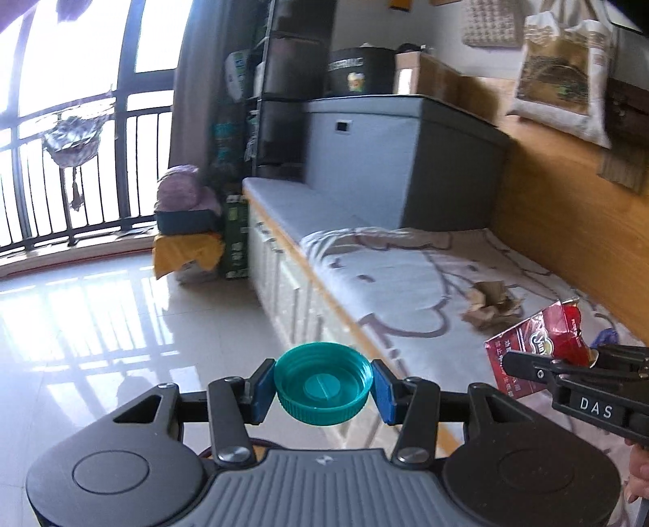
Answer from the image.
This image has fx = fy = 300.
I need to know which of the floor at pixel x=101, y=315 and point x=130, y=229 is farther from the camera. Answer in a sentence.
Answer: Between the floor at pixel x=101, y=315 and point x=130, y=229, the greater distance from the camera belongs to point x=130, y=229.
Please determine how far apart the bed at pixel x=405, y=291 and the teal bottle cap at pixel x=323, y=382 are. A rough figure will do. Answer in a sentence.
Answer: The actual distance between the bed at pixel x=405, y=291 and the teal bottle cap at pixel x=323, y=382 is close to 0.39 m.
How far off is the floor at pixel x=101, y=315 from point x=130, y=229? A rough figure will do. Answer in a sentence.
Answer: The distance separating point x=130, y=229 and the floor at pixel x=101, y=315 is roughly 0.82 m.
Camera distance of the teal bottle cap at pixel x=323, y=382? A rough figure will do. Answer in a sentence.
Answer: Relative to the camera, the teal bottle cap at pixel x=323, y=382 sits at a depth of 0.15 m.
Which is at a greater distance from the camera, the bed at pixel x=405, y=291 or point x=407, y=449? Answer in a sentence.
Answer: Measured from the camera, the farther of the bed at pixel x=405, y=291 and point x=407, y=449 is the bed at pixel x=405, y=291.
In the actual world, point x=407, y=449 is how far from point x=257, y=296? A rough figure will do. Answer in a sentence.
Answer: The distance from point x=407, y=449 to point x=257, y=296 is 1.42 m.
Which one is closer to the lens, point x=346, y=67 or point x=138, y=181, in this image? Answer in a sentence.
Answer: Of point x=346, y=67 and point x=138, y=181, the one in front from the camera's view is point x=346, y=67.
Please tell me whether point x=484, y=212 or point x=257, y=296 is farther from the camera. Answer in a sentence.
Answer: Between point x=484, y=212 and point x=257, y=296, the more distant from the lens is point x=257, y=296.
